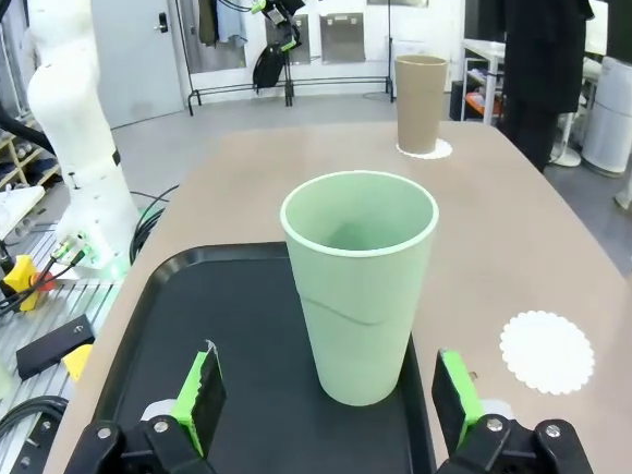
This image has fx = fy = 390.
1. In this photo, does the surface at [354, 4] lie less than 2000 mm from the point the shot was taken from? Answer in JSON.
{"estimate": false}
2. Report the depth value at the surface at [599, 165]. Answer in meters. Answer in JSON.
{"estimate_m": 2.346}
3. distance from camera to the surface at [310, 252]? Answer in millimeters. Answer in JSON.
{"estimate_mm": 192}
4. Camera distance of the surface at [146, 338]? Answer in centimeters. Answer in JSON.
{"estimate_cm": 34.9}
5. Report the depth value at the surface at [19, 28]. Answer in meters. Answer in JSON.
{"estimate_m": 3.086}
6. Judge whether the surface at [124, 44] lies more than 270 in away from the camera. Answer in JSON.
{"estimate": false}
